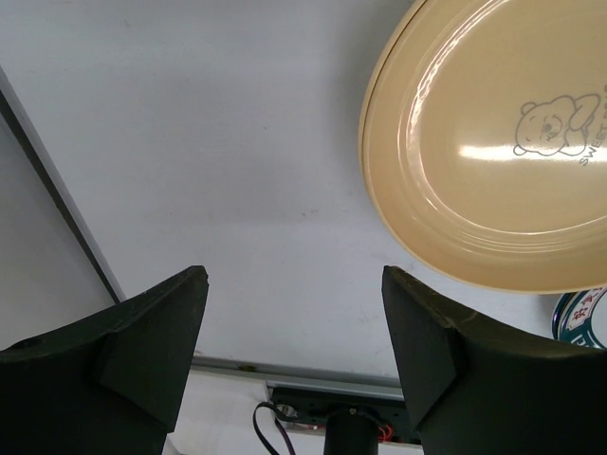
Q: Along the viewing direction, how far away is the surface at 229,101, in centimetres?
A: 23.5 cm.
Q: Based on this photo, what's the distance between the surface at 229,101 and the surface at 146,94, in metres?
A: 0.057 m.
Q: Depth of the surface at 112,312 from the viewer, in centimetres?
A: 9.6 cm.
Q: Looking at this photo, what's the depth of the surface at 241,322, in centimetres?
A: 38.2 cm.
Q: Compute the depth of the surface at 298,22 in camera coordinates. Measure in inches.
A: 7.9 in.
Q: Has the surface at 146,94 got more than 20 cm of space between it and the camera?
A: Yes.
